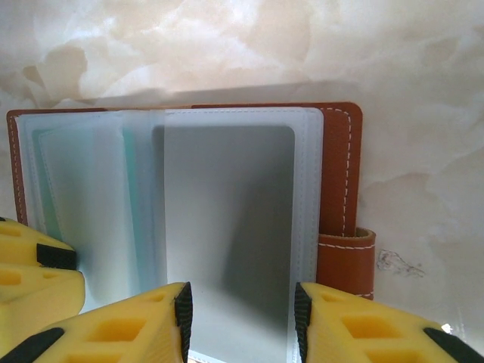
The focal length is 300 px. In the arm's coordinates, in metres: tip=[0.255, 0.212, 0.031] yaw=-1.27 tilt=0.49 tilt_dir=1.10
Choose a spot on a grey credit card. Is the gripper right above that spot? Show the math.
Grey credit card: at (226, 212)
Going straight down, the gripper lands at: (251, 287)
Offset right in the image ≈ -0.009 m
Offset up in the image ≈ 0.026 m
Image right, in the arm's axes = (cos(yaw), sin(yaw)) = (cos(-1.27), sin(-1.27)) = (0.296, -0.955)
Image up, in the arm's axes = (-sin(yaw), cos(yaw)) = (0.955, 0.296)
Move = offset right * image right + offset up * image up = -0.009 * (0.296, -0.955) + 0.026 * (0.955, 0.296) = (0.022, 0.016) m
Target = tip + move = (0.255, 0.212) + (0.022, 0.016) = (0.277, 0.228) m
Length of the move = sqrt(0.022^2 + 0.016^2) = 0.027 m
Lined up (within 0.02 m)? 0.027 >= 0.02, so no
